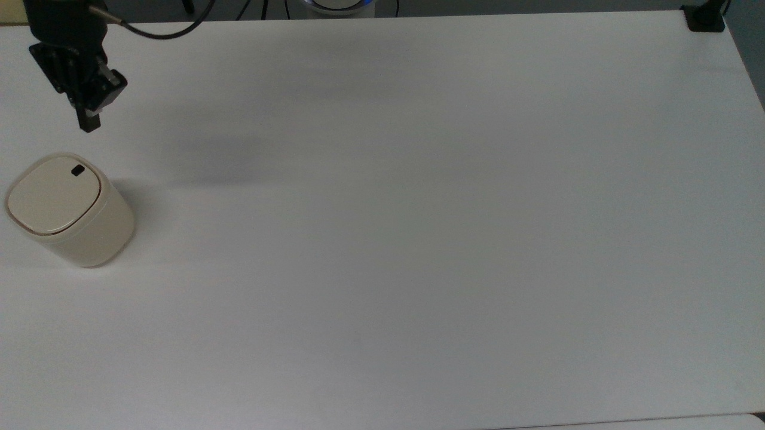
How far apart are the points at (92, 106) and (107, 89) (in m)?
0.05
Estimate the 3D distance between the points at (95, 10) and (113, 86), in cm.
7.9
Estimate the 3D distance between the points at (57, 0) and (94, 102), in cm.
11.4
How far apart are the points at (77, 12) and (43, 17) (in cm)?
3.3
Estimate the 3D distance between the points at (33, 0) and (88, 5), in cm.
4.8
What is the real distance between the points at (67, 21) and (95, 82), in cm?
9.7
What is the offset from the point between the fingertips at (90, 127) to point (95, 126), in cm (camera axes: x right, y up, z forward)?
1.2, -0.1, -1.1
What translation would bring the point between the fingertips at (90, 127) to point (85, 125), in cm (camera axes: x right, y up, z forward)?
0.3, 0.0, -1.8
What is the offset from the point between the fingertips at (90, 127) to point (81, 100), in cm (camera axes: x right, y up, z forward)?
1.4, 2.4, -4.5
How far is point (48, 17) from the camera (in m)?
0.54
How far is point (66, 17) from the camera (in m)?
0.54
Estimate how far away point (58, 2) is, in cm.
54.4
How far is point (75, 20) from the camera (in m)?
0.55
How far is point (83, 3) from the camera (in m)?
0.56
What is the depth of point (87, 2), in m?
0.55
